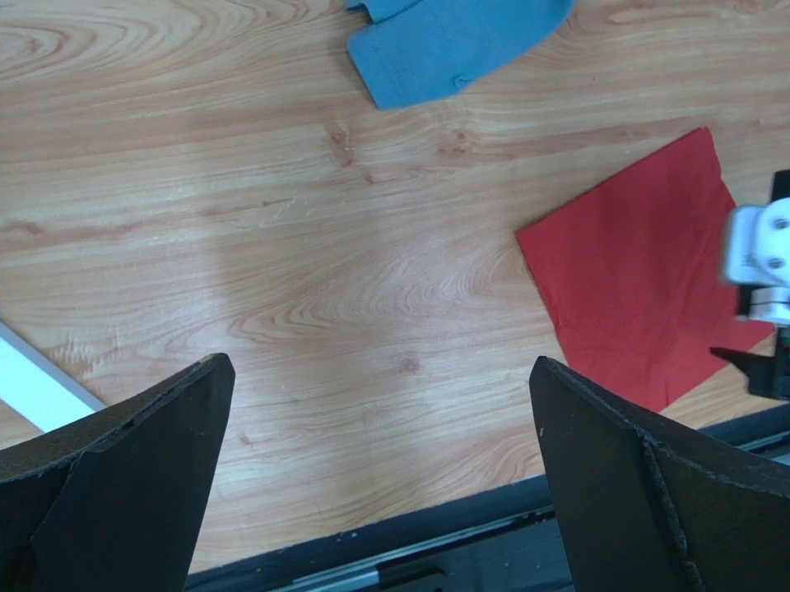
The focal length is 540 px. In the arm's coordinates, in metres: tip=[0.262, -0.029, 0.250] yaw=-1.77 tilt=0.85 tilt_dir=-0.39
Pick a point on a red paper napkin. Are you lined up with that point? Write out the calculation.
Red paper napkin: pixel (623, 252)
Spot straight below the gripper: (309, 311)
Error right in the picture ≈ 0.257 m
Error up in the picture ≈ 0.049 m
Picture right, in the arm's axes = (cos(yaw), sin(yaw)) = (cos(-1.77), sin(-1.77)) = (-0.198, -0.980)
Picture up, in the arm's axes = (-sin(yaw), cos(yaw)) = (0.980, -0.198)
Move = error right · picture right + error up · picture up = 0.257 · (-0.198, -0.980) + 0.049 · (0.980, -0.198) = (-0.003, -0.262) m
New position = tip + move = (0.262, -0.029) + (-0.003, -0.262) = (0.259, -0.291) m
Distance to move = √((-0.003)² + (-0.262)²) = 0.262 m
Lined up (within 0.02 m)? 0.262 ≥ 0.02, so no
